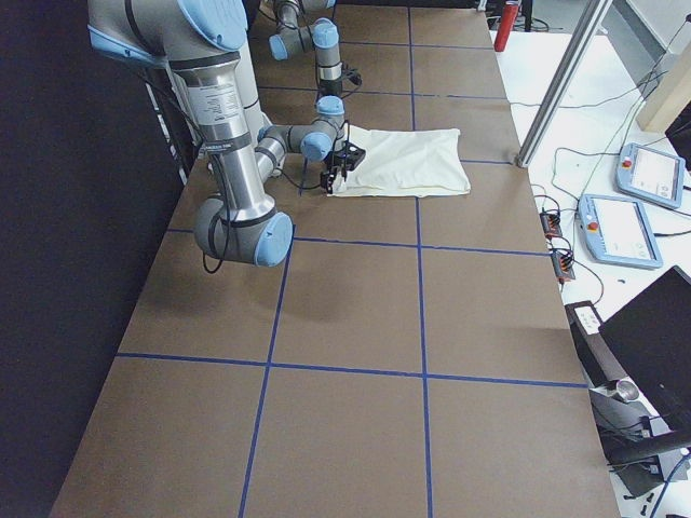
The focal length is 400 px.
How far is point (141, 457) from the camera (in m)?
0.90
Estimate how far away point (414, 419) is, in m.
0.95
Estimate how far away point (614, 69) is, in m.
2.00
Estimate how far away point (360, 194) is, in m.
1.35
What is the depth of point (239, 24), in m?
0.63
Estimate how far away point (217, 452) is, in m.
0.91
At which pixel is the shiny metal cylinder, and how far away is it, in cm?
(625, 390), 106.3 cm
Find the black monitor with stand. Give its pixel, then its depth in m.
(650, 336), 0.867 m
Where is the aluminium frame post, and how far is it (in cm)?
(592, 18), 101.8 cm
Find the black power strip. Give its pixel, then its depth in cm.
(563, 260), 128.2 cm
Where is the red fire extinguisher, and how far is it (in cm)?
(509, 16), 195.4 cm
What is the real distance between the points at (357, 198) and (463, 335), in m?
0.56
